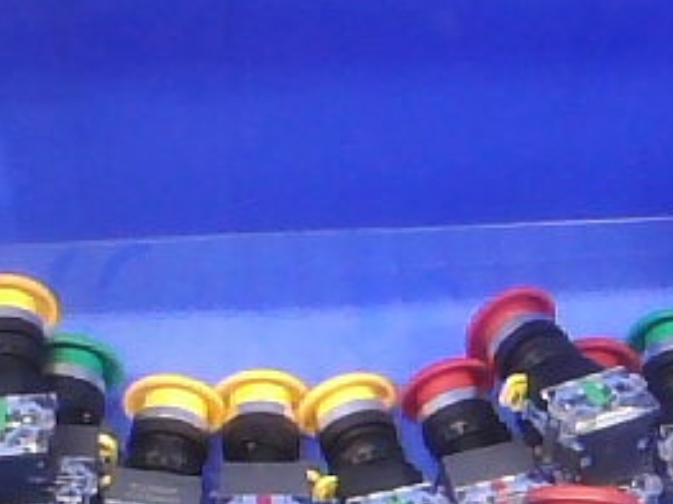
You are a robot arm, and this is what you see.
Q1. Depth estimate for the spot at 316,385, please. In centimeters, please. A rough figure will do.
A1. 50 centimeters

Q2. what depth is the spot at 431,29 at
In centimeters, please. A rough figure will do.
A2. 49 centimeters

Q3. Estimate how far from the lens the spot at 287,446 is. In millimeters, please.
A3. 446 millimeters

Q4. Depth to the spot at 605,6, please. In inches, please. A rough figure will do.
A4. 19 inches

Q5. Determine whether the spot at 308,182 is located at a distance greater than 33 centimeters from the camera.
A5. yes

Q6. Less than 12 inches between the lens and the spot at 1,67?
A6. no

